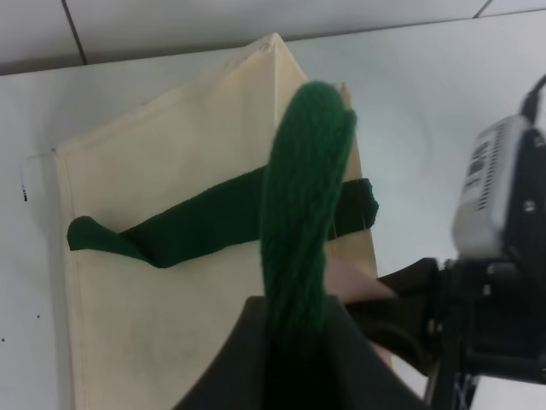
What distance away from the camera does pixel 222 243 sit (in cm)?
40.9

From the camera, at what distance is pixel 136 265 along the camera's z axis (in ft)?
1.46

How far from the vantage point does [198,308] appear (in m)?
0.44

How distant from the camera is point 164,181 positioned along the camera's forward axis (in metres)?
0.45

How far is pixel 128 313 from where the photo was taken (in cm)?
43.6

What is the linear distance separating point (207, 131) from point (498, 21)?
13.30 inches

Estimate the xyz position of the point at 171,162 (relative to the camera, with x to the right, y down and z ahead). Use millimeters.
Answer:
(-88, -35, 456)

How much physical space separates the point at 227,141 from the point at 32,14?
0.631ft

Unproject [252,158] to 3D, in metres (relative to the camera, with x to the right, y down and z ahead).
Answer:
(-0.016, -0.037, 0.435)

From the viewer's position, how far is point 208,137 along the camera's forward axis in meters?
0.45

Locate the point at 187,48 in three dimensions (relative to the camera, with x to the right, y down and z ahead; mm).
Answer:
(-84, -153, 518)

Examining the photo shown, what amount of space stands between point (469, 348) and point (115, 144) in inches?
13.57

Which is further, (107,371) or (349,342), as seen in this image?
(107,371)

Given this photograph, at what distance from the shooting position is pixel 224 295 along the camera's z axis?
447 millimetres

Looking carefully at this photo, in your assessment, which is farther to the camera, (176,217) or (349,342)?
(176,217)

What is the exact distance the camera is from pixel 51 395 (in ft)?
1.36

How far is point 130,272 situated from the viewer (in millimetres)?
442

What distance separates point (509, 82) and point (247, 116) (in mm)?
287

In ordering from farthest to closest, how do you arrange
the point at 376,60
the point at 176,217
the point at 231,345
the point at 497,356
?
the point at 376,60, the point at 176,217, the point at 497,356, the point at 231,345

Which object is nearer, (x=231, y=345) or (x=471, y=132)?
(x=231, y=345)

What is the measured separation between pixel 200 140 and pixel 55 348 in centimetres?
20.8

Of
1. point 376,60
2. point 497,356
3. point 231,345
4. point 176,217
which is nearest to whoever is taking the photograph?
point 231,345

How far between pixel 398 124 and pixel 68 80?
311 millimetres
